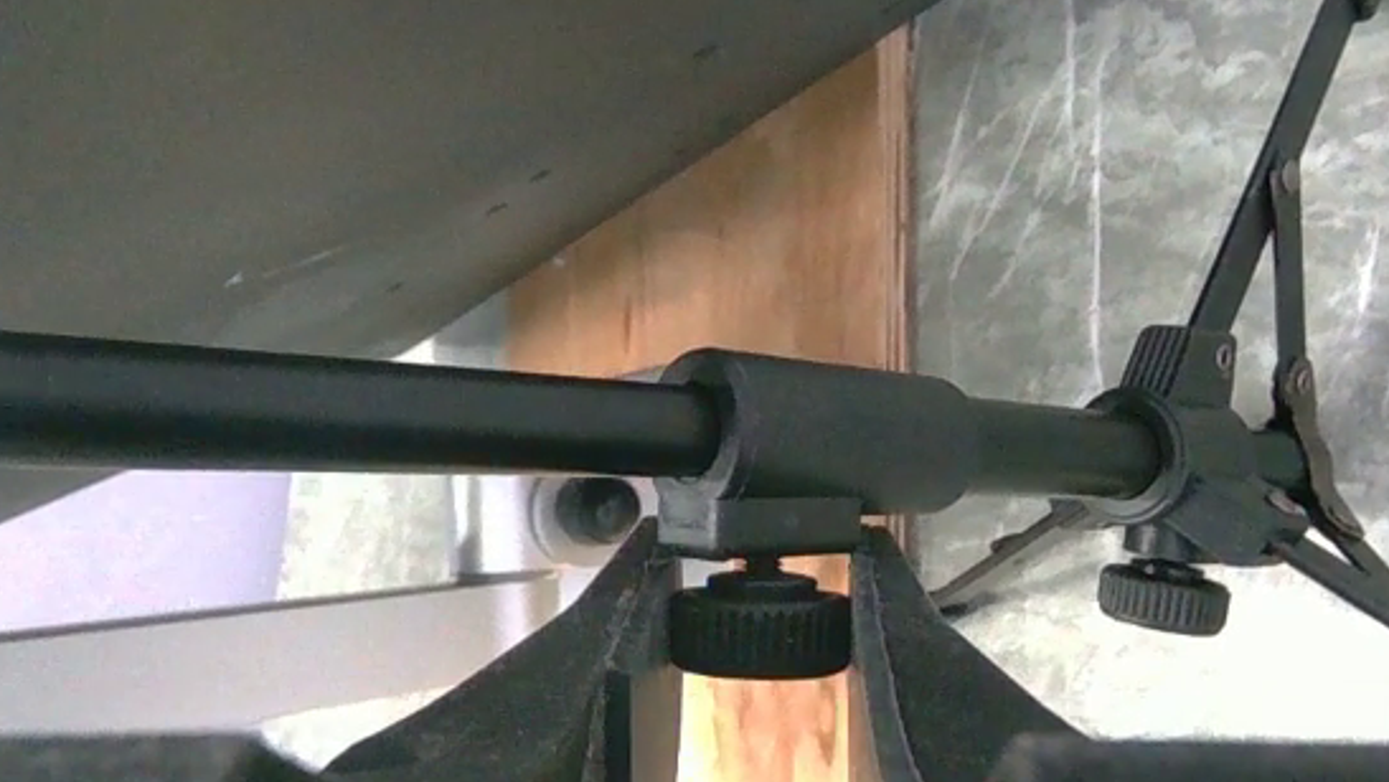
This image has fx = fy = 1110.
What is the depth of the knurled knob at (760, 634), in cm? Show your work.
True size ≈ 1.4 cm
Edge pixels: (760, 559), (760, 679)
Apparent size = 679 - 559 = 120 px
Depth = focal length × true size / apparent size = 1110 × 1.4 / 120 = 12.9 cm
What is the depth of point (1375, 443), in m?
0.22
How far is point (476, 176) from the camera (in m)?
0.23
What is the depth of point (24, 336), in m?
0.09
